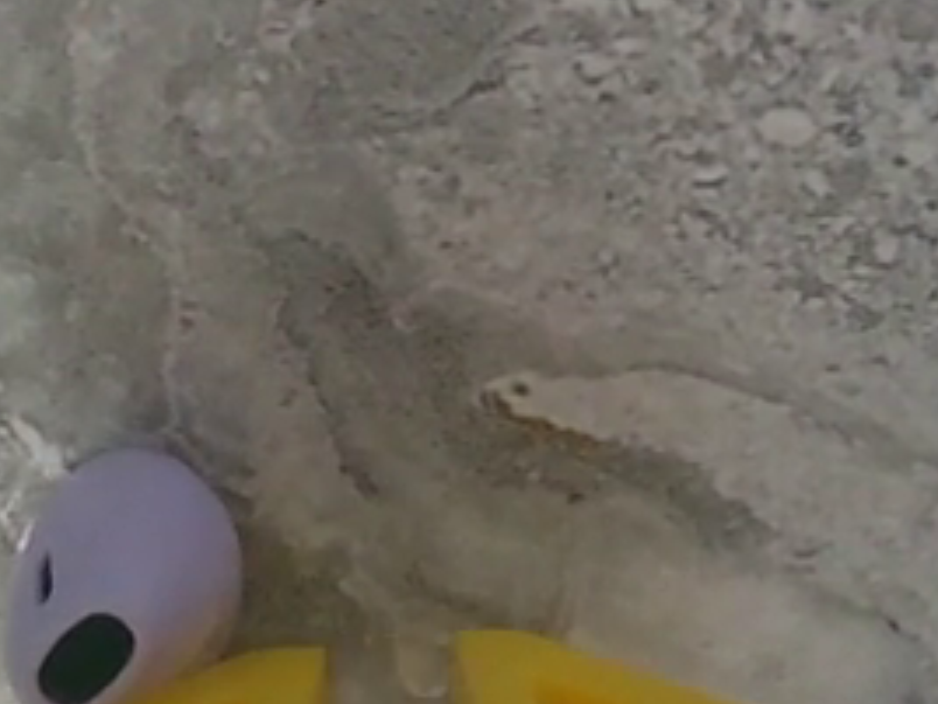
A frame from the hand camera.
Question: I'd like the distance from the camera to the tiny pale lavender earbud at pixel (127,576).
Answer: 3.0 inches

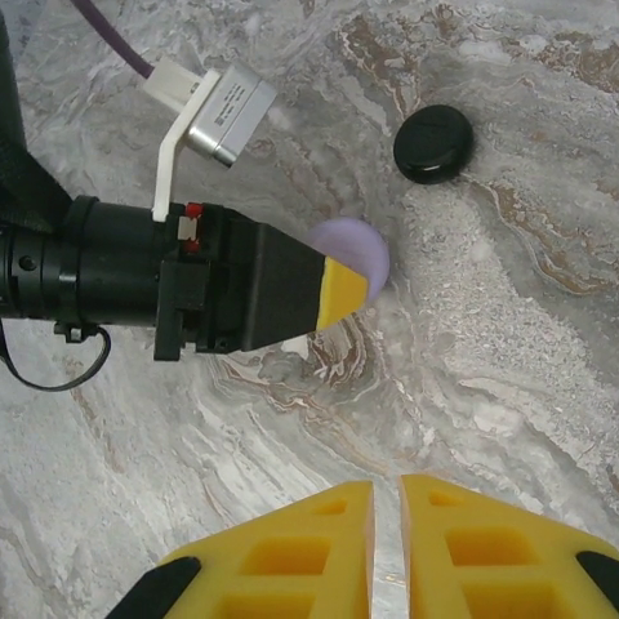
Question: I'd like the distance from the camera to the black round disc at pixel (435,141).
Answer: 11.6 inches

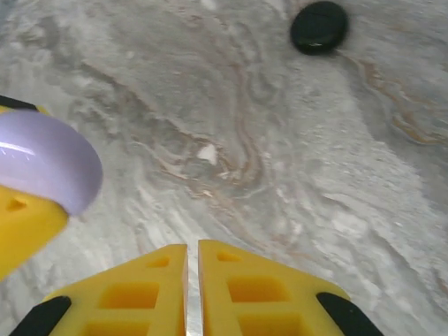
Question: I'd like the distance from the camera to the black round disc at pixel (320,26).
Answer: 11.4 inches

